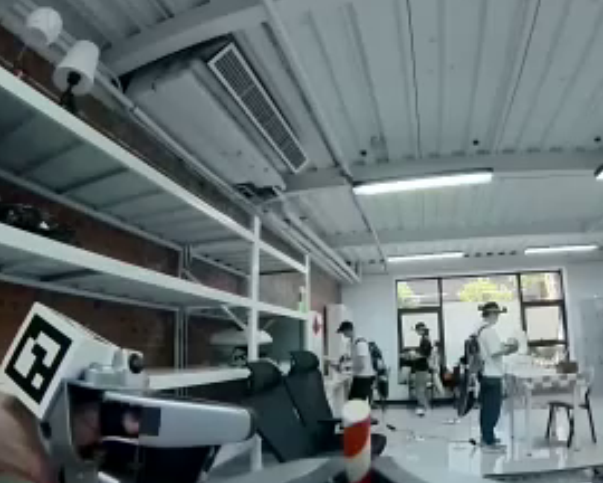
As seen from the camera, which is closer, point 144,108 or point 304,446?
point 304,446

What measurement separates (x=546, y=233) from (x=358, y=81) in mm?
3753

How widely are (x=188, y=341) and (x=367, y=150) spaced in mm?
2234

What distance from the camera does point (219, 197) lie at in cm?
317.8

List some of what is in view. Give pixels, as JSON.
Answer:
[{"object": "straw", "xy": [358, 459]}]

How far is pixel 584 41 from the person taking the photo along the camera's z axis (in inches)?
60.98

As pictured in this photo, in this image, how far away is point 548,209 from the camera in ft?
12.429

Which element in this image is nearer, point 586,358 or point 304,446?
point 304,446

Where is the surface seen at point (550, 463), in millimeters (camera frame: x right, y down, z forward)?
(2204, 1982, 2104)

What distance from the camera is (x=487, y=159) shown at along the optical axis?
2878 mm

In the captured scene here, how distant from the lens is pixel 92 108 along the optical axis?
1.919m

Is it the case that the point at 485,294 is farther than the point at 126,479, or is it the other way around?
the point at 485,294

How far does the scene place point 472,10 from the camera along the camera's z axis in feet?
5.256

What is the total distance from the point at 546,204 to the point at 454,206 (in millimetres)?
1241

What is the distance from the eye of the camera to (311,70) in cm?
223.0

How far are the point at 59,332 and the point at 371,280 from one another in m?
5.354

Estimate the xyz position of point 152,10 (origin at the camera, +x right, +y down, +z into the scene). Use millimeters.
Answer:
(-882, -1329, 1778)

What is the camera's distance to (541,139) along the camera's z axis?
2.564m
